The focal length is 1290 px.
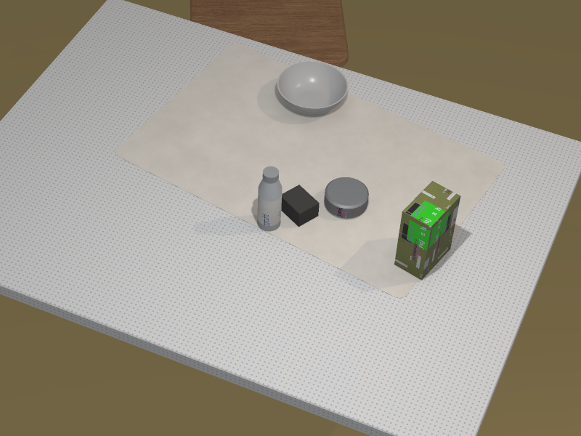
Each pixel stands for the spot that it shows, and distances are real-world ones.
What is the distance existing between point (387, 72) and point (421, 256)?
1.980 m

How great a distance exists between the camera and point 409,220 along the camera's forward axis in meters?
2.307

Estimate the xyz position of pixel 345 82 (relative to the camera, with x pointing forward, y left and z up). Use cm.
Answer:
(269.3, -11.4, 28.2)

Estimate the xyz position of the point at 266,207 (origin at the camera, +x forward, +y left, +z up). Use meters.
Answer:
(2.409, 0.044, 0.020)

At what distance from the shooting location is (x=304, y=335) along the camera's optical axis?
2290 millimetres

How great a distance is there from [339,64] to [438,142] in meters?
0.984

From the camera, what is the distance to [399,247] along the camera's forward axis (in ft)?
7.776

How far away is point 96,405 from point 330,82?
44.18 inches

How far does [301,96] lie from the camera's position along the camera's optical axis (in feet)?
8.916

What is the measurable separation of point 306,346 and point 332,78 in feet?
2.271

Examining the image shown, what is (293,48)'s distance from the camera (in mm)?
3594

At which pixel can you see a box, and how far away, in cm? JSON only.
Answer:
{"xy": [299, 206], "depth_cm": 245.3}

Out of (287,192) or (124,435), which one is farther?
(124,435)

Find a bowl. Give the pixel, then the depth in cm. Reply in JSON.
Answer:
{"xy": [312, 87], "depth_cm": 273.6}

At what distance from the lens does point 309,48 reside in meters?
3.596

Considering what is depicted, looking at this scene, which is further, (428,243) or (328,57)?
(328,57)

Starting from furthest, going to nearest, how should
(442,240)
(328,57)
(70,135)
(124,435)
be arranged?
(328,57) > (124,435) > (70,135) > (442,240)

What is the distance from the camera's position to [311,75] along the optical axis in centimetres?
273.8

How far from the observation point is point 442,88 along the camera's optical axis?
165.50 inches
